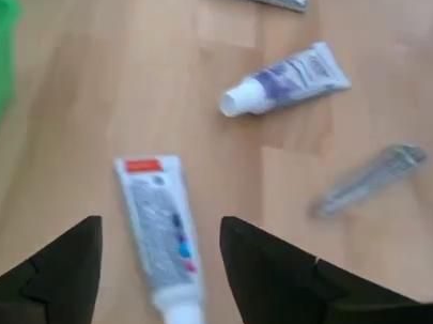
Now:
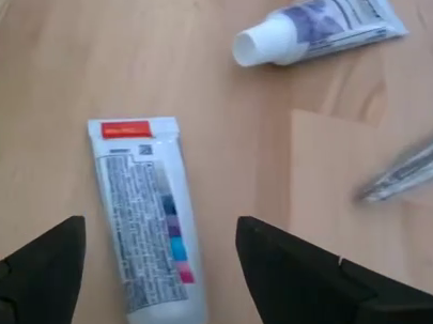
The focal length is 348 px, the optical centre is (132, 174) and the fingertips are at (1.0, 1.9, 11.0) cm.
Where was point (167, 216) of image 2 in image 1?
[176, 228]
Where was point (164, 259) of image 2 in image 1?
[175, 257]
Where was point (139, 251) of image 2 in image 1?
[158, 253]
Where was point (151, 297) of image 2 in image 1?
[167, 281]
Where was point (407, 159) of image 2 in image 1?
[346, 183]
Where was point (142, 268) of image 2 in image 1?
[160, 264]
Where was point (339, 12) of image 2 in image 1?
[296, 73]
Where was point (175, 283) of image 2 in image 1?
[183, 272]
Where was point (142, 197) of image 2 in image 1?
[158, 215]
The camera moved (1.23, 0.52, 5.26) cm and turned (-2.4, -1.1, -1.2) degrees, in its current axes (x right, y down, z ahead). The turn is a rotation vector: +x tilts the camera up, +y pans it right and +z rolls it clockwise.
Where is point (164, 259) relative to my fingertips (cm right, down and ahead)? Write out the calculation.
Same point in image 1: (175, 257)
Lens distortion: small
Without the rotation = (175, 257) rotated by (2.4, 1.1, 1.2) degrees = (180, 243)
Shift in x = 180 - 164 = 16 px
Pixels from centre = 180 - 132 = 48 px
Depth = (focal length × move right - pixels from centre × move ahead) / shift = (348 × 1.23 - 48 × 5.26) / 16 = (428.04 - 252.48) / 16 = 175.56 / 16 = 11.0 cm
Right of the camera = (x - centre x) × depth / focal length = (164 - 132) × 11.0 / 348 = 1.0 cm
Down from the camera = (y - centre y) × depth / focal length = (259 - 174) × 11.0 / 348 = 2.7 cm
From the fingertips = (right, down, depth) - fingertips = (1.0, 2.7, 11.0) - (1.0, 1.9, 11.0) = (0.0, 0.8, 0.0) cm
Between the fingers? yes
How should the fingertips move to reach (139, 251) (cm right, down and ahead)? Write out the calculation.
Same point in image 1: (158, 253)
Lens distortion: small
Without the rotation = (158, 253) rotated by (2.4, 1.1, 1.2) degrees = (163, 239)
Shift in x = 163 - 139 = 24 px
Pixels from centre = 163 - 132 = 31 px
Depth = (focal length × move right - pixels from centre × move ahead) / shift = (348 × 1.23 - 31 × 5.26) / 24 = (428.04 - 163.06) / 24 = 264.98 / 24 = 11.0 cm
Right of the camera = (x - centre x) × depth / focal length = (139 - 132) × 11.0 / 348 = 0.2 cm
Down from the camera = (y - centre y) × depth / focal length = (251 - 174) × 11.0 / 348 = 2.4 cm
From the fingertips = (right, down, depth) - fingertips = (0.2, 2.4, 11.0) - (1.0, 1.9, 11.0) = (-0.8, 0.5, 0.0) cm
Between the fingers? yes
